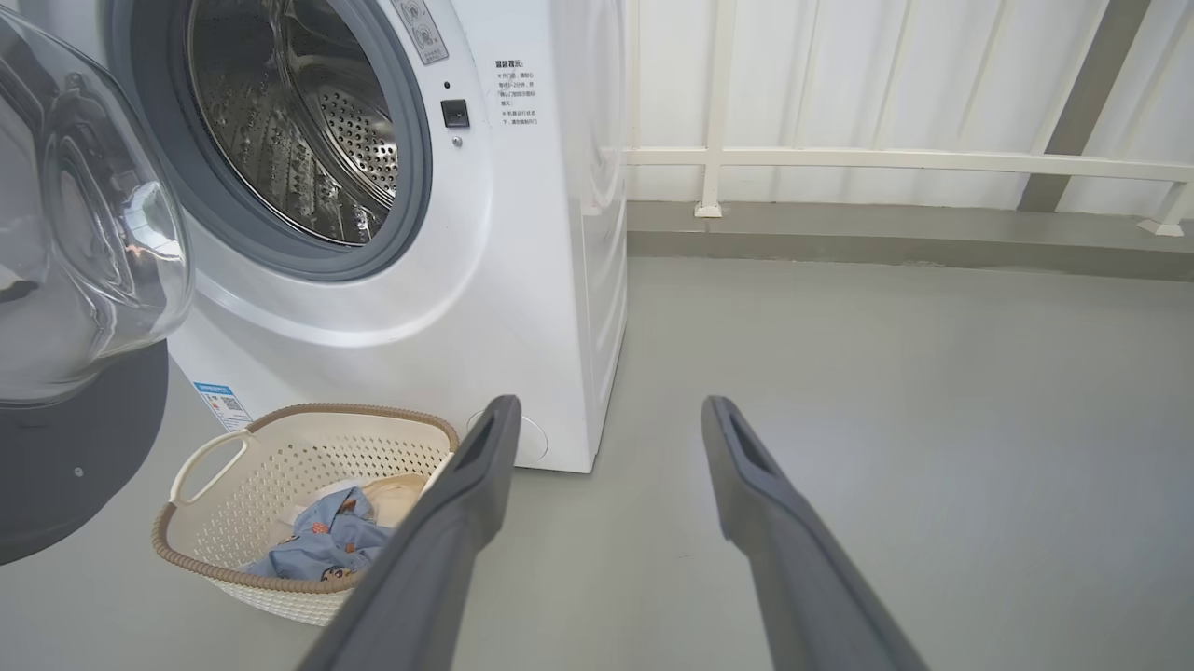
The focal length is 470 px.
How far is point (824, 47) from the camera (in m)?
1.013
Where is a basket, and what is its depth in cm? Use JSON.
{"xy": [321, 444], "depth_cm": 59.9}
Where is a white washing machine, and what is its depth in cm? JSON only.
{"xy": [358, 276], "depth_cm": 50.7}
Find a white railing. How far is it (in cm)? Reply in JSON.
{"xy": [715, 155], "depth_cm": 114.2}
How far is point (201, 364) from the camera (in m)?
0.612
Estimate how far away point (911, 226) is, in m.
1.110
